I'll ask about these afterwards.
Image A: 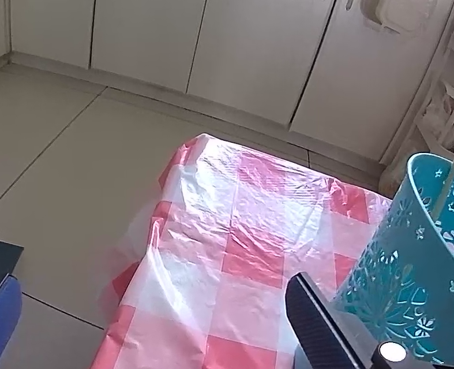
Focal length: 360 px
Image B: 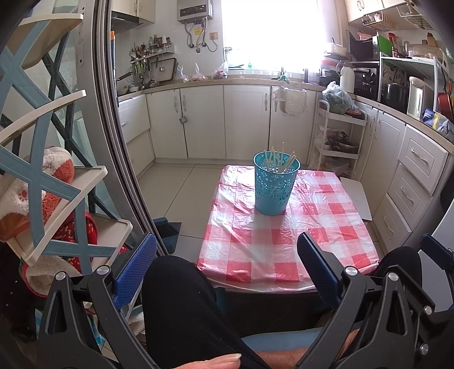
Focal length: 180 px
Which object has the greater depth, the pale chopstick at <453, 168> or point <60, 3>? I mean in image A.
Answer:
point <60, 3>
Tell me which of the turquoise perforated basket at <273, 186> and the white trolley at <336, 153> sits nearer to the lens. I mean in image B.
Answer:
turquoise perforated basket
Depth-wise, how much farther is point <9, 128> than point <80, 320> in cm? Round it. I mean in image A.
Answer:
31
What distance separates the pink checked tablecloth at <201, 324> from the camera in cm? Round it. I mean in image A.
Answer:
24
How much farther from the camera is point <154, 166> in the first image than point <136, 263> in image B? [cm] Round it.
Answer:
92
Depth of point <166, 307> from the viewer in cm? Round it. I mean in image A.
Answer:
24
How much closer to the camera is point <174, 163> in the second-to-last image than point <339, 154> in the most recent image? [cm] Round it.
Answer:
72
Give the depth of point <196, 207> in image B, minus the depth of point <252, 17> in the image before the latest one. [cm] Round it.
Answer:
20
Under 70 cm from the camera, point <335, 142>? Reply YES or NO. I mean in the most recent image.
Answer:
NO.
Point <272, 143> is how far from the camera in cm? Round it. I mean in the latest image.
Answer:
141
